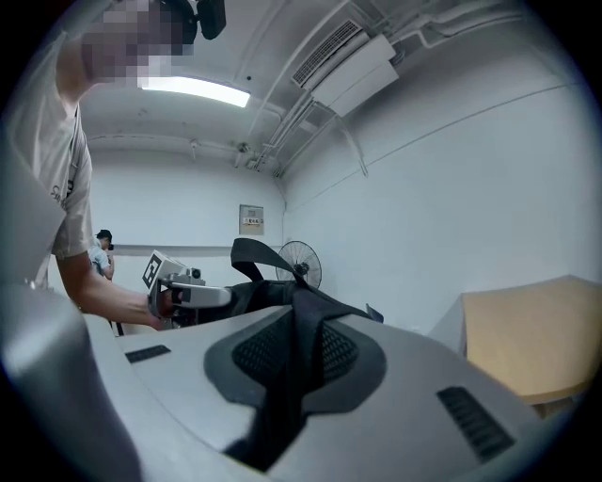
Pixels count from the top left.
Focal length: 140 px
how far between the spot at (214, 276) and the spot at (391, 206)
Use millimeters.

2634

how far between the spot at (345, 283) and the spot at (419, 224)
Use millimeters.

1055

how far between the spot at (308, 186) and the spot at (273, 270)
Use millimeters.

1642

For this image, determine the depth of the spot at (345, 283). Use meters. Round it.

1.67

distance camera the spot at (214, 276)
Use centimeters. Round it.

209

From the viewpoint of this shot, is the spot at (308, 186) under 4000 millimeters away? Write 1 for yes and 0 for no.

1

